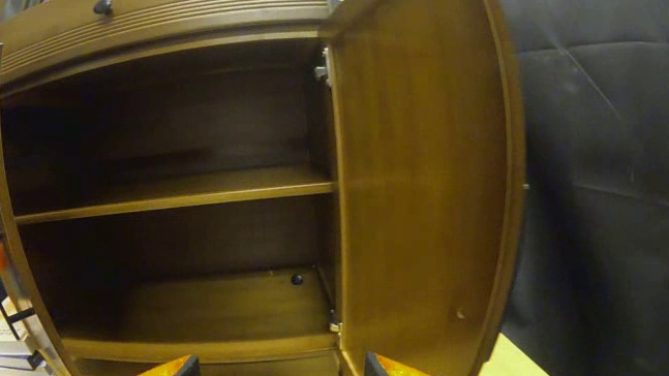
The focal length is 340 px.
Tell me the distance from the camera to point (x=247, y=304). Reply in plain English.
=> Relative to the camera, point (x=247, y=304) sits at a depth of 0.612 m.
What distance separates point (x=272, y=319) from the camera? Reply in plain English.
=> Seen from the camera, point (x=272, y=319) lies at a depth of 0.550 m.
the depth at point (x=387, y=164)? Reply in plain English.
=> Point (x=387, y=164) sits 0.266 m from the camera.
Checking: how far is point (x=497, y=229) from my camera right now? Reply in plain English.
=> The camera depth at point (x=497, y=229) is 0.140 m.
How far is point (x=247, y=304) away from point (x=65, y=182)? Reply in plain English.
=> The distance from point (x=247, y=304) to point (x=65, y=182) is 0.509 m.
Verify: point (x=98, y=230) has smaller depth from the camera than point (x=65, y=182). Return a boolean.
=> False
